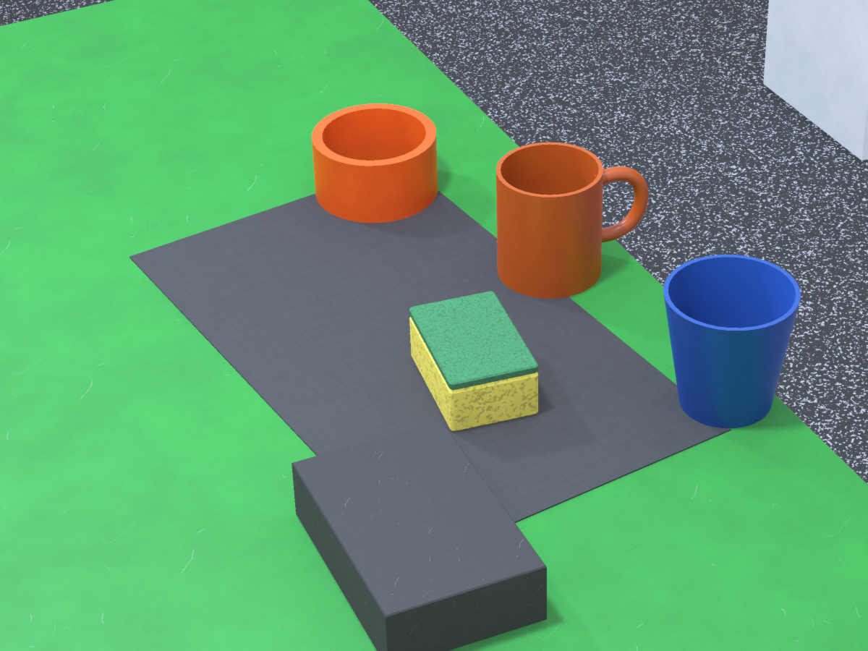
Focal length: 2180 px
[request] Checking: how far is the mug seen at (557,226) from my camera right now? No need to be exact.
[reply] 1.5 metres
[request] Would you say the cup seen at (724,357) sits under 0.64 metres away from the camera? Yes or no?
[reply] no
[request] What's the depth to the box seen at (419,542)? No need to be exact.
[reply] 1.2 metres
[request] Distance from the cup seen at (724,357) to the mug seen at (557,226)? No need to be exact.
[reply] 0.2 metres
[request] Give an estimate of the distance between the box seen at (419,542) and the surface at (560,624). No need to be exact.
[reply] 0.1 metres
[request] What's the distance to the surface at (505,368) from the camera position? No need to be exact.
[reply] 1.4 metres
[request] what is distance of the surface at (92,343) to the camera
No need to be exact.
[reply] 1.5 metres
